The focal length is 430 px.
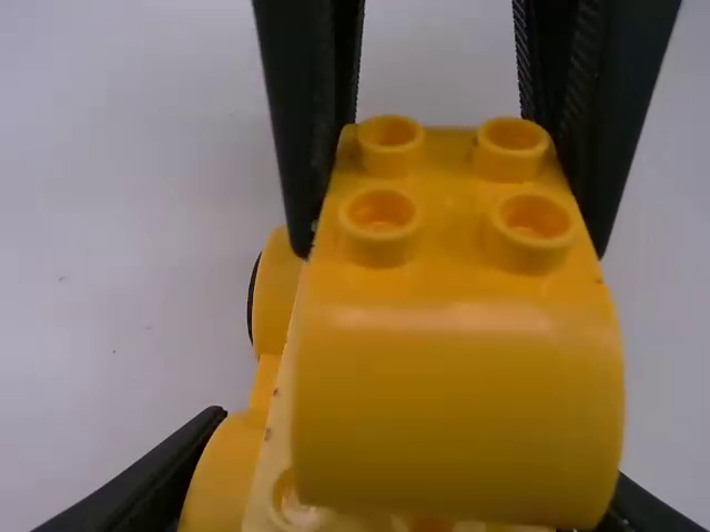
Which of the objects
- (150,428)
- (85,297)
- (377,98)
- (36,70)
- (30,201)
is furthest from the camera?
(36,70)

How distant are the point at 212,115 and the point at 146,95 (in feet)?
0.123

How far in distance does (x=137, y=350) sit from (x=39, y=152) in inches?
4.30

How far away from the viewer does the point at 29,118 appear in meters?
0.184

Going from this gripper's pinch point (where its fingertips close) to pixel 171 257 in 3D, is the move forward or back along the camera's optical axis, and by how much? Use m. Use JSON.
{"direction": "forward", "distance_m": 0.040}

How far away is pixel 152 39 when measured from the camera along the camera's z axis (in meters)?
0.225

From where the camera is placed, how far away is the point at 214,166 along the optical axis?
161 mm

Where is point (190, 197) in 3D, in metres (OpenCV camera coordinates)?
(-0.061, -0.025, 0.151)

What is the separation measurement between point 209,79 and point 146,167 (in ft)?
0.208

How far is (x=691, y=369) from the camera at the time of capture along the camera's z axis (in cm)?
11.0

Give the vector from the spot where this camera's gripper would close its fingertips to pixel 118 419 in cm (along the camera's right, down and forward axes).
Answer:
(-6.1, 0.2, 1.0)

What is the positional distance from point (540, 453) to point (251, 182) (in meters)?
0.138

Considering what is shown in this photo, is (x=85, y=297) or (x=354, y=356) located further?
(x=85, y=297)

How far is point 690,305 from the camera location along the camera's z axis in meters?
0.122

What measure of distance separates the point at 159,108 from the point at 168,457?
16.7cm

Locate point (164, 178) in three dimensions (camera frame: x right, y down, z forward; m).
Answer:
(-0.073, -0.033, 0.158)

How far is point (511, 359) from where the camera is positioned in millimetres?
41

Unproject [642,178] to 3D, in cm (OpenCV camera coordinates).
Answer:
(10.0, -3.3, 15.4)

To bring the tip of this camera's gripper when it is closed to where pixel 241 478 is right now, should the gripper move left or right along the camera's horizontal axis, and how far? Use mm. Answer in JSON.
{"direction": "left", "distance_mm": 19}

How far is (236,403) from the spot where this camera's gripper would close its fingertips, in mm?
34

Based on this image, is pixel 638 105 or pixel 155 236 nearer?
pixel 638 105

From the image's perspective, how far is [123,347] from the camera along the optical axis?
4.58 inches

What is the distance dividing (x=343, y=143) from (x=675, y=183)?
14.6 cm

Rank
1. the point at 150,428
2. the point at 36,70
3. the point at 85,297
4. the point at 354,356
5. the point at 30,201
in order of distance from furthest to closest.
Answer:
the point at 36,70
the point at 30,201
the point at 85,297
the point at 150,428
the point at 354,356

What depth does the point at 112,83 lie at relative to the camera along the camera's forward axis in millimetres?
199

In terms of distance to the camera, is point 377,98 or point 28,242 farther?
point 377,98

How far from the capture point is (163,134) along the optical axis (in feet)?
0.572
